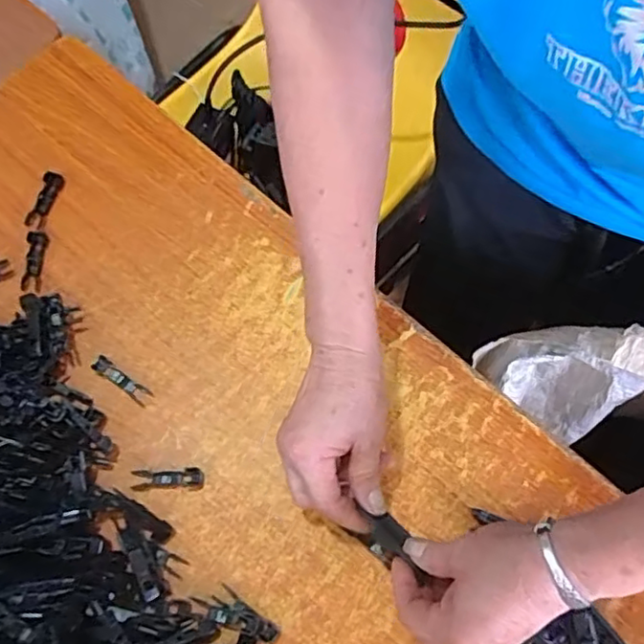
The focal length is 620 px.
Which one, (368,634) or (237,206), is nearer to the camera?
(368,634)

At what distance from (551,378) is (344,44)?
35.3 cm

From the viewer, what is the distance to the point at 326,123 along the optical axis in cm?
38.2

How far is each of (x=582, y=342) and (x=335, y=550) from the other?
0.262m

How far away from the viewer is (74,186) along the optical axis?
59.0 centimetres

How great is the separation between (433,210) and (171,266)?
0.250 meters

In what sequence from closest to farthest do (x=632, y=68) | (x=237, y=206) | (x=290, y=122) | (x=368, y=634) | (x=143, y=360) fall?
(x=632, y=68) < (x=290, y=122) < (x=368, y=634) < (x=143, y=360) < (x=237, y=206)

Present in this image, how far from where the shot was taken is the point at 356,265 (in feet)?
1.322

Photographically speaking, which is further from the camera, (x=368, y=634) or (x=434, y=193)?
(x=434, y=193)

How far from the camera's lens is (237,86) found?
2.465 ft

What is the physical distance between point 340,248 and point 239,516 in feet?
0.726

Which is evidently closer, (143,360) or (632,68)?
(632,68)

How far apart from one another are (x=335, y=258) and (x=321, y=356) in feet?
0.212

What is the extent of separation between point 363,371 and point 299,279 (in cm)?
16.2

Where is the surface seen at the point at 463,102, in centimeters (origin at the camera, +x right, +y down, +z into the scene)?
(11.8, -17.7, 54.3)

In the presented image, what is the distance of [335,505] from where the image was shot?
41.4 cm

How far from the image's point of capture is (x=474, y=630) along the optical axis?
333mm

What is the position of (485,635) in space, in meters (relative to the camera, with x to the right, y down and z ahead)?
(0.094, 0.180, 0.334)

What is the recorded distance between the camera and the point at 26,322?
515 millimetres

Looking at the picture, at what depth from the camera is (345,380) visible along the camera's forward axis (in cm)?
40.0

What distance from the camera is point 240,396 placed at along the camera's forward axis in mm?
506

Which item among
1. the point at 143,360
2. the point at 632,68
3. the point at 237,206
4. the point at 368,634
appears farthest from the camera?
the point at 237,206

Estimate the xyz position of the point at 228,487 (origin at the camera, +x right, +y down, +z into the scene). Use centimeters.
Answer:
(-7.4, 13.1, 47.8)
